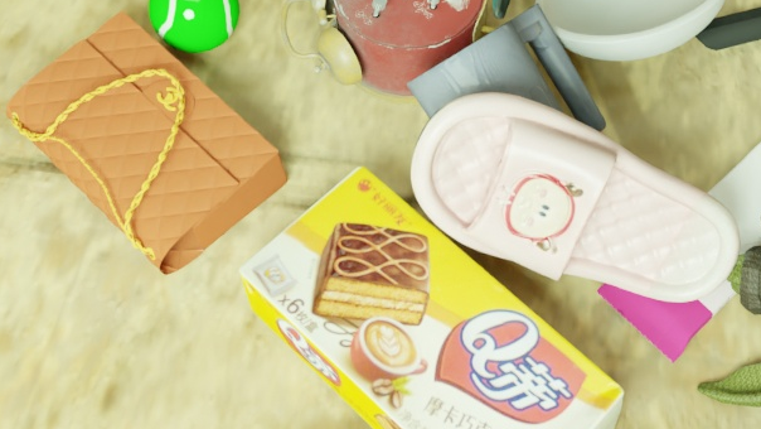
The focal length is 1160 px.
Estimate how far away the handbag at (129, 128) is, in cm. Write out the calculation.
Opposite edges: (61, 55), (233, 226)
Real size ≈ 16.8 cm
Apparent size = √((233 − 61)² + (226 − 55)²) = 243 px
Distance = focal length × real size / apparent size = 1160 × 16.8 / 243 = 80.2 cm
